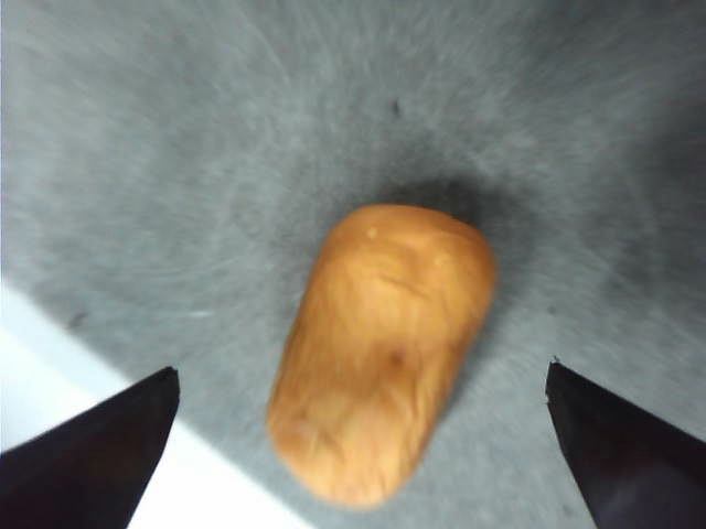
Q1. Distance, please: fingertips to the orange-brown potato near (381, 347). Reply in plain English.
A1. 14 mm.

